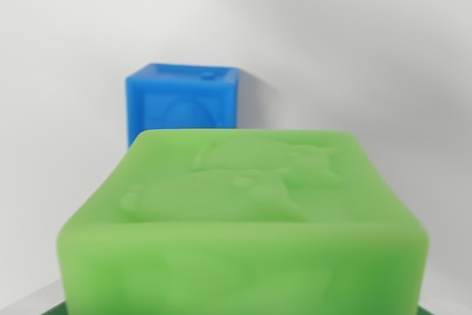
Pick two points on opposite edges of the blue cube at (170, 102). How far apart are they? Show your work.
Physical size ≈ 5.4 cm
Edges: (127, 104), (236, 100)
Size in the image = √((236 − 127)² + (104 − 100)²) = 109 px
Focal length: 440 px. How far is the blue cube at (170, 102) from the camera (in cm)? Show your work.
Depth = focal length × physical size ÷ size in the image = 440 × 5.4 ÷ 109 = 21.8 cm
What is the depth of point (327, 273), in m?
0.071
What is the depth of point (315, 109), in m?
0.275
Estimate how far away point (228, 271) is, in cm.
7.0
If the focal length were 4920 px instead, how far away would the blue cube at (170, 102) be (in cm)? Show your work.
Depth = focal length × physical size ÷ size in the image = 4920 × 5.4 ÷ 109 = 243.7 cm
